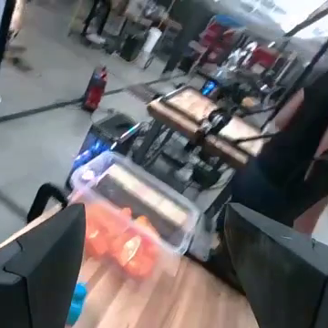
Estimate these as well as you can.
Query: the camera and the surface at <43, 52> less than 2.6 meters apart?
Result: no
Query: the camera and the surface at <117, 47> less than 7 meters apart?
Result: yes
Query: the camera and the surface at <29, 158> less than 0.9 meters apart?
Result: no
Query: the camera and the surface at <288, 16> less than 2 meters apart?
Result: no
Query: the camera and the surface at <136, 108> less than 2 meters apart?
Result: no
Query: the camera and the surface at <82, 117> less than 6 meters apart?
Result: yes
